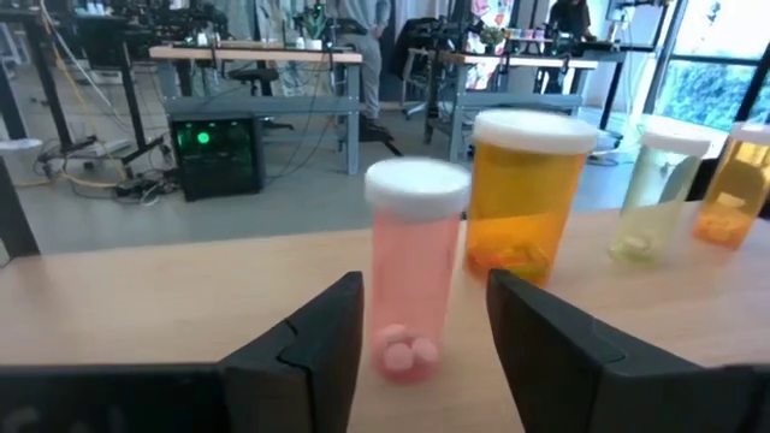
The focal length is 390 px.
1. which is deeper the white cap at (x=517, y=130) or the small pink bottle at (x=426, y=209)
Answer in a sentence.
When the white cap at (x=517, y=130) and the small pink bottle at (x=426, y=209) are compared by camera distance, the farther is the white cap.
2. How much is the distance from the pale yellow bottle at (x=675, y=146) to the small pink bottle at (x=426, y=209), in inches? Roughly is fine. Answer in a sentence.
Between the pale yellow bottle at (x=675, y=146) and the small pink bottle at (x=426, y=209), the distance is 5 inches.
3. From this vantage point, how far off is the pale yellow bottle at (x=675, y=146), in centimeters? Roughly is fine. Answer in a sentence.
The pale yellow bottle at (x=675, y=146) is at a depth of 16 centimeters.
